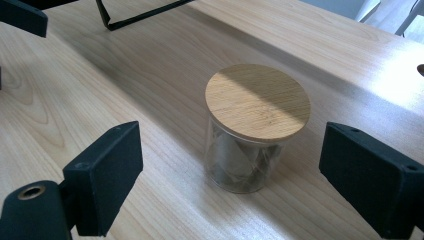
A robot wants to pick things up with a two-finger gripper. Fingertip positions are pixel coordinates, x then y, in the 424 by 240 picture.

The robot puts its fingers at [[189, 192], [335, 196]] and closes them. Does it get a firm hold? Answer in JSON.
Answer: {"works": false, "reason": "misses"}

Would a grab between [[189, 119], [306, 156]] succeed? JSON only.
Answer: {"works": true}

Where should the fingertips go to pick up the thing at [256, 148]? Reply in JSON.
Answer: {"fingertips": [[192, 108], [309, 142]]}

